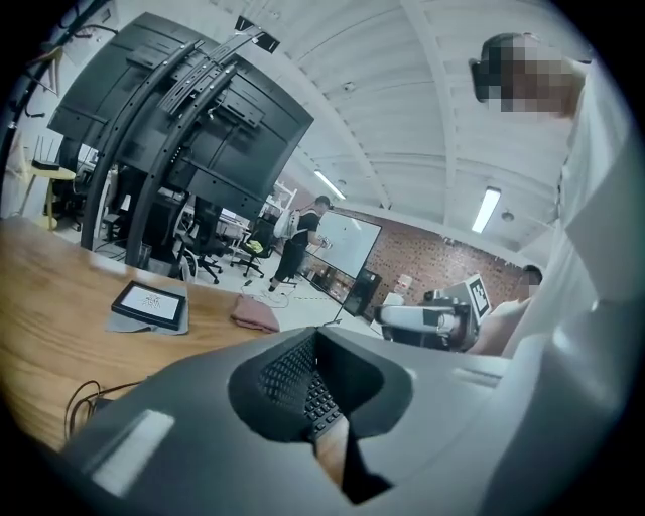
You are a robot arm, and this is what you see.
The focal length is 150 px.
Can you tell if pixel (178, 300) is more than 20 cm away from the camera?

Yes.

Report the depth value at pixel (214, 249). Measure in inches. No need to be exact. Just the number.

63

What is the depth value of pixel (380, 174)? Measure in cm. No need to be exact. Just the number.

266

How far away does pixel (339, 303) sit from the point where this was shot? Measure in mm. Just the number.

3152

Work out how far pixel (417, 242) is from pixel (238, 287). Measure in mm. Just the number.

3358

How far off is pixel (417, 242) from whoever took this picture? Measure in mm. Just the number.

2814

